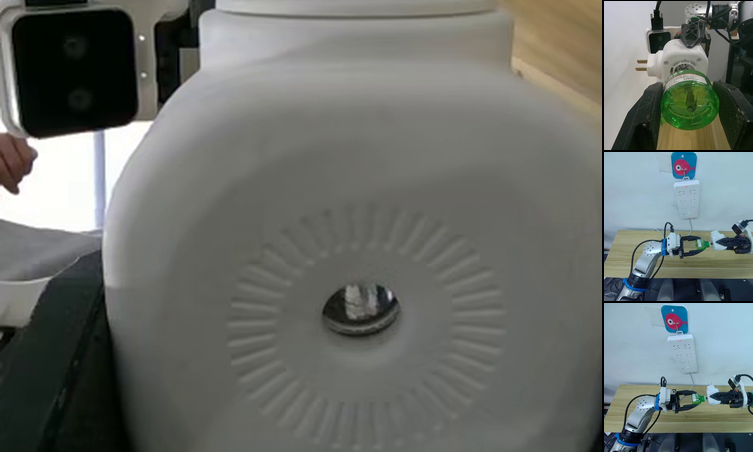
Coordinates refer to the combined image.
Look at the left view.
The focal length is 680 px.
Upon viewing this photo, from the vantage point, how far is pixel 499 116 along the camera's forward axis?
6.5 cm

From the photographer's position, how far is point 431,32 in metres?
0.068

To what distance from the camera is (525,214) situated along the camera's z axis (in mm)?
68

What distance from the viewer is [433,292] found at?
0.072 metres

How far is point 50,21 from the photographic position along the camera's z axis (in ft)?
0.712

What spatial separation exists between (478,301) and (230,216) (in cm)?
2.8

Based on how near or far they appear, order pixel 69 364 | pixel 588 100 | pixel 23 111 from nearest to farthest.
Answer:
pixel 69 364 < pixel 23 111 < pixel 588 100

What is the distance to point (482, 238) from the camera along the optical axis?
69 millimetres

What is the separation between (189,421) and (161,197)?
27 mm

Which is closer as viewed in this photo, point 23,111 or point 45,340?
point 45,340

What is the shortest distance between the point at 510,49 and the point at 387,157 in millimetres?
21

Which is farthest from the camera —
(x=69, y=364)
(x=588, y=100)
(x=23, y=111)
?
(x=588, y=100)

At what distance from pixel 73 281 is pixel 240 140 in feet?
0.099

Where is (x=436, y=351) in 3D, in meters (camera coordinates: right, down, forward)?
(0.015, 0.014, 0.075)

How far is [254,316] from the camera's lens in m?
0.073

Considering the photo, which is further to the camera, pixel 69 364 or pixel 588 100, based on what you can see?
pixel 588 100

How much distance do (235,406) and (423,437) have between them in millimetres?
22

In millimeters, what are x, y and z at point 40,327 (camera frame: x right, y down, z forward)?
(-28, 11, 72)

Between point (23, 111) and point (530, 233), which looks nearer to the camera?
point (530, 233)

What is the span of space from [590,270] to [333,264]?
0.087ft

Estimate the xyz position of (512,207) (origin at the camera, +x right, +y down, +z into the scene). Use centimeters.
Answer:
(2.1, -0.2, 6.7)

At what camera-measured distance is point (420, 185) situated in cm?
6.7

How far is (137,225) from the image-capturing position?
0.068 metres
